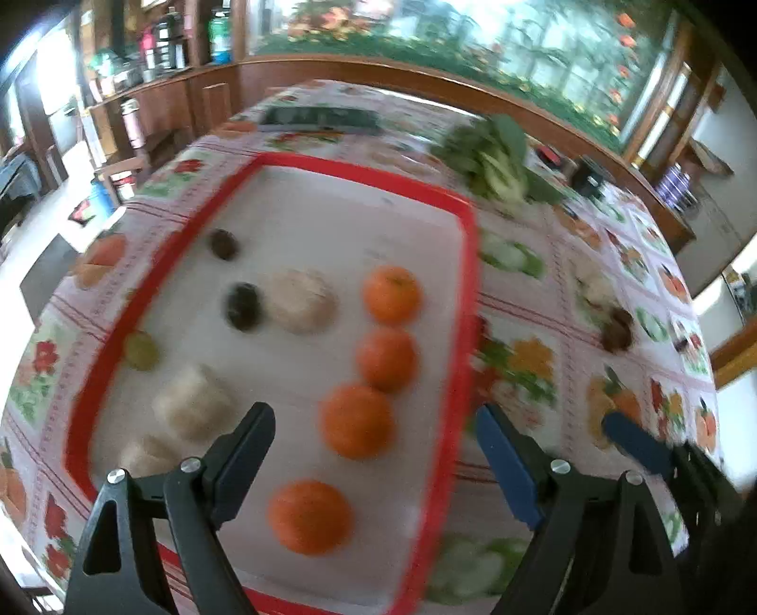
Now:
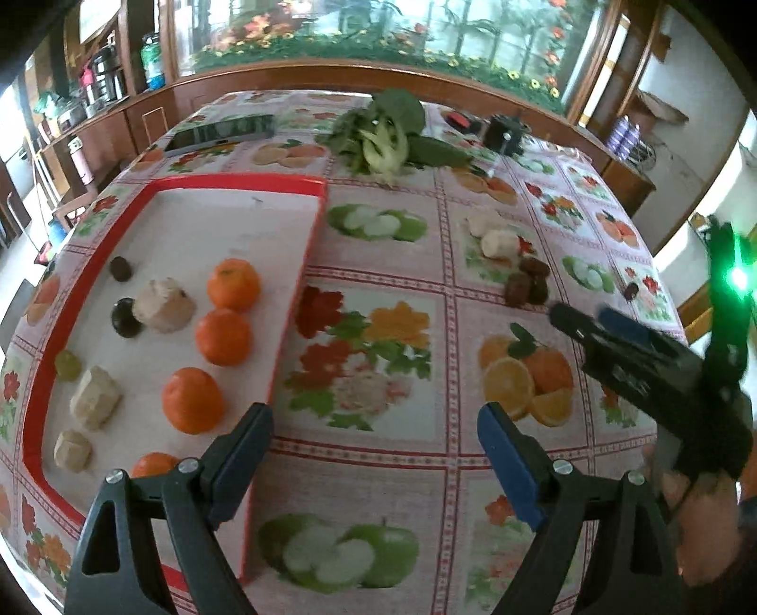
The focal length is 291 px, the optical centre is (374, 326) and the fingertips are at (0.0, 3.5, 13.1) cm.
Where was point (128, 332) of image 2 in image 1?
[244, 325]
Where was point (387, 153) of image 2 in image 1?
[514, 184]
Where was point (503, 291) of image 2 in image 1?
[601, 335]
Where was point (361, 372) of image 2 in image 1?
[507, 398]
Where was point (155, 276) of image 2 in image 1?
[284, 264]
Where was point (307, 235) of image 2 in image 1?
[458, 255]
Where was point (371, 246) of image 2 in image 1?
[503, 275]
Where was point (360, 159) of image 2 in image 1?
[482, 182]
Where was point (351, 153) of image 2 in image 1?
[473, 174]
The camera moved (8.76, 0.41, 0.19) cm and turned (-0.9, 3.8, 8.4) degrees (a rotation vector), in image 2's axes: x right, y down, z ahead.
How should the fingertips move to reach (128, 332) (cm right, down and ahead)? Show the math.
Same point in image 1: (244, 325)
Lens distortion: too large to triangulate
Estimated depth ≈ 15.1 cm
Right of the camera ≈ -17.4 cm
Down from the camera ≈ 0.5 cm
From the fingertips = (right, down, depth) − fingertips = (-17.4, 0.5, 15.1) − (0.0, 3.5, 13.1) = (-17.4, -3.0, 2.0) cm
Would closing now pinch that exact spot? no
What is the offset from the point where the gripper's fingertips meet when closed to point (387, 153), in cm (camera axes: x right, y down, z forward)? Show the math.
Same point in image 1: (514, 184)
Lens distortion: too large to triangulate
Estimated depth ≈ 24.7 cm
Right of the camera ≈ 1.2 cm
Down from the camera ≈ -16.7 cm
From the fingertips = (right, down, depth) − fingertips = (1.2, -16.7, 24.7) − (0.0, 3.5, 13.1) = (1.2, -20.2, 11.6) cm
Would closing now pinch that exact spot? no
